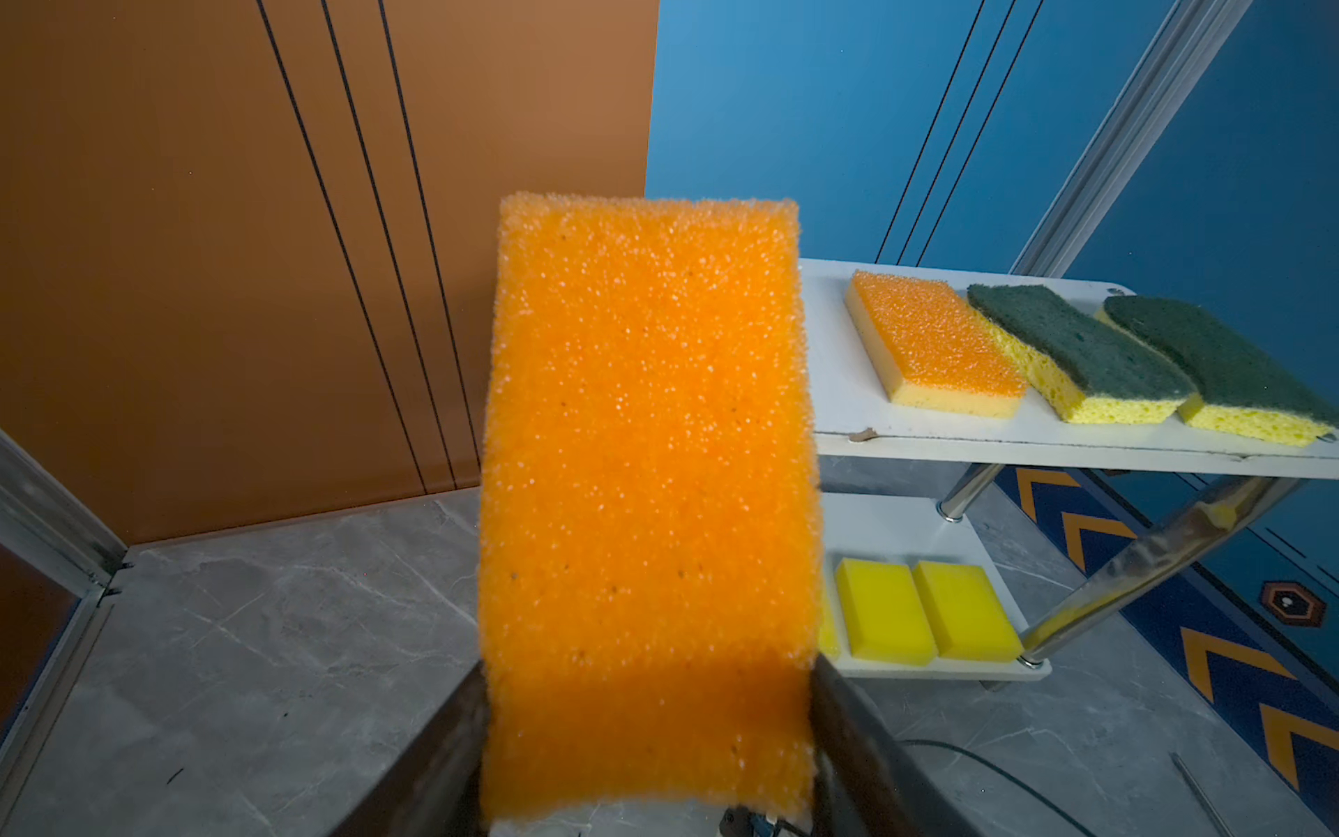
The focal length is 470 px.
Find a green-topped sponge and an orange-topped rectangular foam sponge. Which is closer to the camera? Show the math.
Green-topped sponge: pixel (1104, 379), depth ~ 25.8 cm
Orange-topped rectangular foam sponge: pixel (653, 538), depth ~ 9.1 cm
Comparison: 9.1 < 25.8
Closer to the camera: orange-topped rectangular foam sponge
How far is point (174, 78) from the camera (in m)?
0.318
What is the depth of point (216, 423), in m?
0.485
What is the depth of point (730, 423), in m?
0.097
